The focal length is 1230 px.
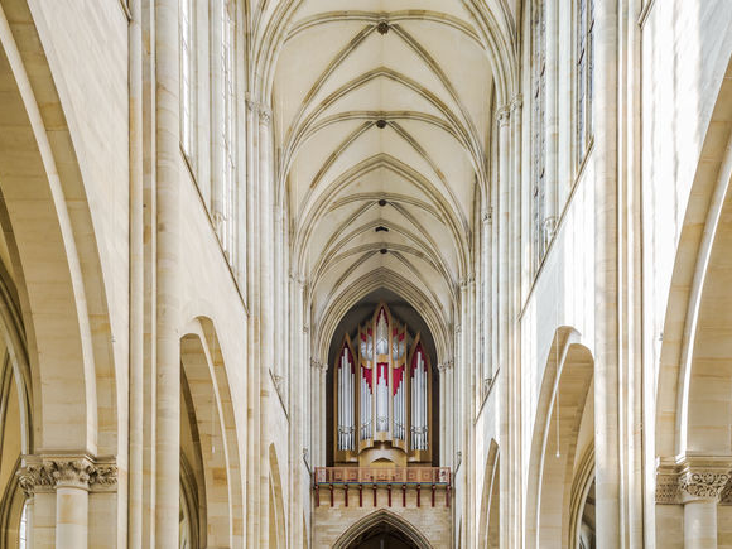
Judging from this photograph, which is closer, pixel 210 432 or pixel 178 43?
pixel 178 43

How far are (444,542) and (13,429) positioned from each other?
20.9 meters

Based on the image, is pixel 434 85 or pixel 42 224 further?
pixel 434 85

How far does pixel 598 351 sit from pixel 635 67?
2966mm

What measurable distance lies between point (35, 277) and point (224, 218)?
8.60 meters

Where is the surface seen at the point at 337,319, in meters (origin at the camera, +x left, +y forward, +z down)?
(0.99, 42.73, 1.58)

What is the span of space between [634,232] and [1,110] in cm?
640

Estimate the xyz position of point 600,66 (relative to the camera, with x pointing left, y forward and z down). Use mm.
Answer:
(-2536, 13259, -2256)

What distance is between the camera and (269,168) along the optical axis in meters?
25.8

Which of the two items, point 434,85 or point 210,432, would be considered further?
point 434,85

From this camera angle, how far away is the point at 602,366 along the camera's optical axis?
12.6m

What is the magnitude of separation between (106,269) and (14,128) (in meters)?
1.73

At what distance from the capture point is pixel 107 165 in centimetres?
1110

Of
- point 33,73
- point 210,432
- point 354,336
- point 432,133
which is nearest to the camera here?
point 33,73

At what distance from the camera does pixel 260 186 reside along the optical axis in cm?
2364

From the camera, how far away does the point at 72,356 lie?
10.6 m

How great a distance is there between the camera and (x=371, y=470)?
39813 mm

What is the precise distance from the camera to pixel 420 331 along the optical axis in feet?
148

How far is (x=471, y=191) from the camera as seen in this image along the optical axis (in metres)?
32.2

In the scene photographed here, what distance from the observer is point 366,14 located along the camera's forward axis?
25939 millimetres

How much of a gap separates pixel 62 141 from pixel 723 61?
5.24 metres

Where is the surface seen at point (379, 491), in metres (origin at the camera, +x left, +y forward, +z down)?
(-0.42, 39.25, 6.95)

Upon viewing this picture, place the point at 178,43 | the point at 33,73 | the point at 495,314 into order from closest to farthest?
the point at 33,73, the point at 178,43, the point at 495,314
